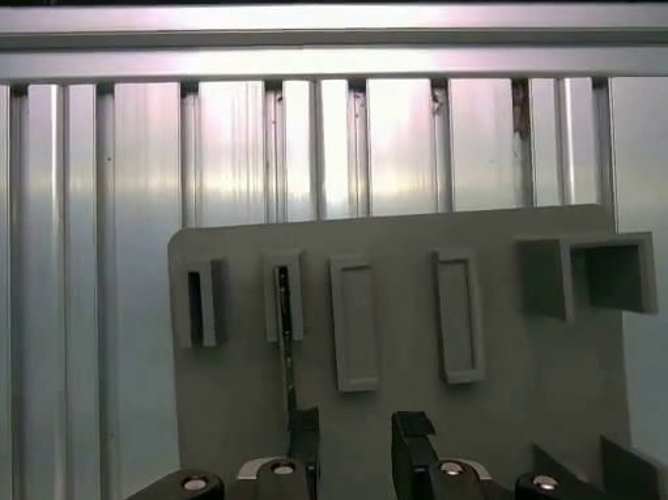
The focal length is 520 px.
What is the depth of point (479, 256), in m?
0.238
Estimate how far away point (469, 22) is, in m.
0.250
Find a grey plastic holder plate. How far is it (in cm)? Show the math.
Location: (552, 389)
Opposite edges: (177, 389), (622, 361)
Apparent size = sqrt((622 - 177)^2 + (389 - 361)^2) = 446 px
Real size: about 20.6 cm
Depth = focal length * real size / apparent size = 520 * 20.6 / 446 = 24.0 cm
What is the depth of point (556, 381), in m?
0.238
